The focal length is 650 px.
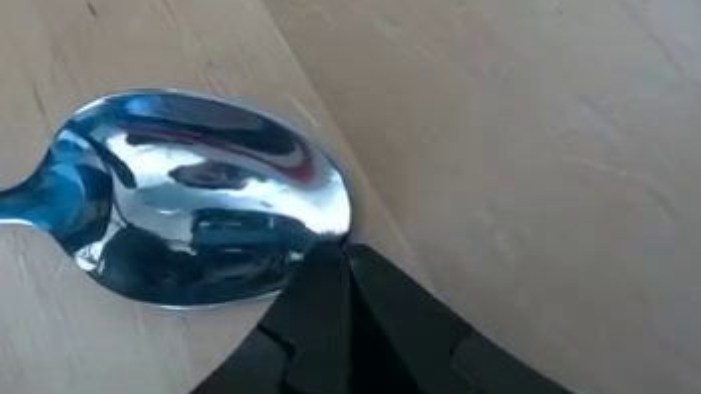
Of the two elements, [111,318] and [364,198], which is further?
[111,318]

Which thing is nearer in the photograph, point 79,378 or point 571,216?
point 571,216

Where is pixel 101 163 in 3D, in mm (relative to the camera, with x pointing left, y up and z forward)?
(46, 6, 117)

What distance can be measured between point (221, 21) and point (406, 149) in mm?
45

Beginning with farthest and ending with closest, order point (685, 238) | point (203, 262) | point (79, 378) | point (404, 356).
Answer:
1. point (79, 378)
2. point (203, 262)
3. point (685, 238)
4. point (404, 356)

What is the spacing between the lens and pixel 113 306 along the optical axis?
0.433ft

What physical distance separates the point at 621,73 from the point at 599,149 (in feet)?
0.037

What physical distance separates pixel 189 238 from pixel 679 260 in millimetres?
76

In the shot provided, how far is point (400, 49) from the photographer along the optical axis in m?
0.108

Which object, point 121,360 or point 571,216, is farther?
point 121,360

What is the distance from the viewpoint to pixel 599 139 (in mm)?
97

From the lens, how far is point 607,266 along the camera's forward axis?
97 millimetres

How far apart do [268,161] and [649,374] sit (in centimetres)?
6.4

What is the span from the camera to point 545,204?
100 mm

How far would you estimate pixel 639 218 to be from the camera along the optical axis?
9.6 cm

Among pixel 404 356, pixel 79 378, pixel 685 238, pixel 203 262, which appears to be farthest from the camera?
pixel 79 378

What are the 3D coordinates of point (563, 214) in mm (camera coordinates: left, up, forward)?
(-31, -2, 99)

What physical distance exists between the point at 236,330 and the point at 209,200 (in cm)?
2.5

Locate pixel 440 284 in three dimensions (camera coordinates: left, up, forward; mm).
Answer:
(-14, -14, 106)

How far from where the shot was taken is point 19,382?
143 millimetres

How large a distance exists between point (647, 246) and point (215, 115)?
0.070m

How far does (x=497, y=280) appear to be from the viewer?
103 millimetres

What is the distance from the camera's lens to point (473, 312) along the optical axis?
105mm
